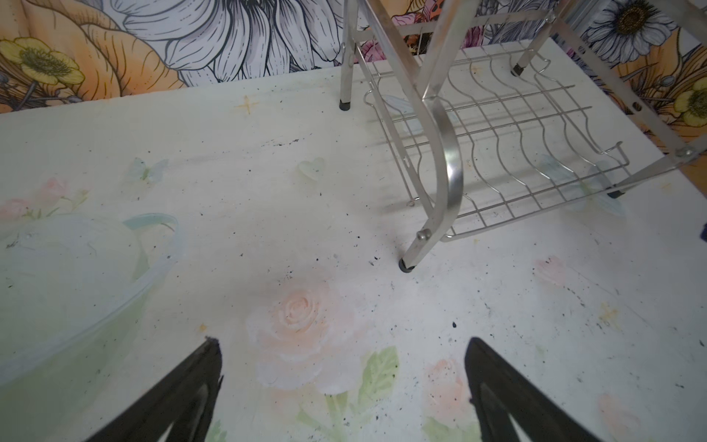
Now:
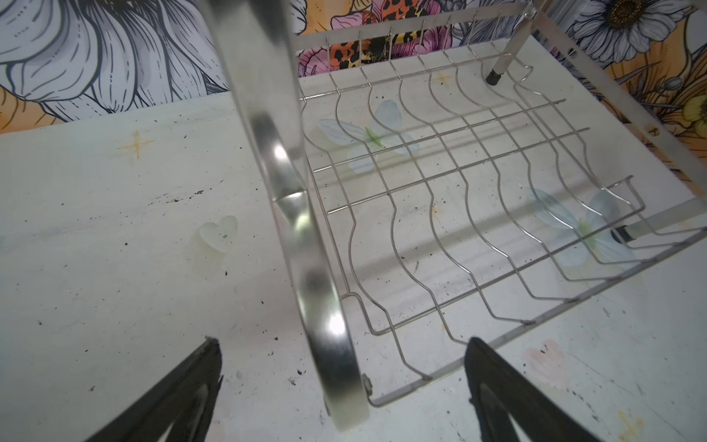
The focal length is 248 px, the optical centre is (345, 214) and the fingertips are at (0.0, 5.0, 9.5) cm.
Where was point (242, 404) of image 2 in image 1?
[339, 272]
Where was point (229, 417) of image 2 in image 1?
[332, 279]
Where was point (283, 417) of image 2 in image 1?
[367, 282]
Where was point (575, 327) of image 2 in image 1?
[572, 249]
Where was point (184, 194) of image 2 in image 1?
[285, 141]
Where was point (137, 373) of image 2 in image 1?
[268, 249]
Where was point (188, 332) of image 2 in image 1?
[298, 227]
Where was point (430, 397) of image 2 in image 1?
[466, 281]
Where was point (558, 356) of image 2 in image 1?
[558, 266]
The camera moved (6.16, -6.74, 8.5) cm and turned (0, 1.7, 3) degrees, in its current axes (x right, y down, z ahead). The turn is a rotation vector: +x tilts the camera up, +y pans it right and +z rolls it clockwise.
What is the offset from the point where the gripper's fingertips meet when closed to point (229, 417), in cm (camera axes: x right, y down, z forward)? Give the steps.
In image 1: (332, 279)
Lens distortion: small
With the camera's turn undone = (332, 279) rotated by (0, -1.7, -3) degrees = (328, 280)
Shift in y = 280 - 417 = -137 px
Pixels from centre = 280 - 214 = 66 px
Depth = (focal length * move down - pixels from centre * move ahead) / shift = (248 * (-6.74) - 66 * 8.5) / (-137) = (-1671.52 - 561) / (-137) = -2232.52 / (-137) = 16.3 cm
Right of the camera ≈ -7.6 cm
Down from the camera ≈ 12.6 cm
Offset = (right, down, depth) - fingertips = (-7.6, 12.6, 16.3) - (0.0, 5.0, 9.5) = (-7.6, 7.6, 6.8) cm
If I closed now, would that point be between the fingertips? no
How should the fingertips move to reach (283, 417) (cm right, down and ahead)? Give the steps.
In image 1: (367, 282)
Lens distortion: small
With the camera's turn undone = (367, 282) rotated by (0, -1.7, -3) degrees = (363, 281)
Shift in y = 281 - 417 = -136 px
Pixels from centre = 281 - 214 = 67 px
Depth = (focal length * move down - pixels from centre * move ahead) / shift = (248 * (-6.74) - 67 * 8.5) / (-136) = (-1671.52 - 569.5) / (-136) = -2241.02 / (-136) = 16.5 cm
Right of the camera ≈ -4.2 cm
Down from the camera ≈ 12.7 cm
Offset = (right, down, depth) - fingertips = (-4.2, 12.7, 16.5) - (0.0, 5.0, 9.5) = (-4.2, 7.7, 7.0) cm
If I closed now, would that point be between the fingertips? no
